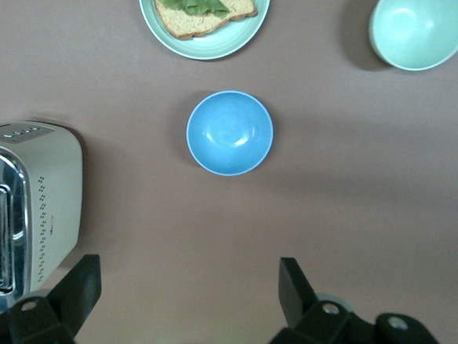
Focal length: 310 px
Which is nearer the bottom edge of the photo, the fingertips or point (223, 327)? Point (223, 327).
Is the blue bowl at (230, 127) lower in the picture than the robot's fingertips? No.
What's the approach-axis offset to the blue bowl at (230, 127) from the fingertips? 36 cm.
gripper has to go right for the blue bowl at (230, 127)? Yes.
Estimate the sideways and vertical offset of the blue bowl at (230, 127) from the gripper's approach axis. Right by 5 cm, up by 8 cm.
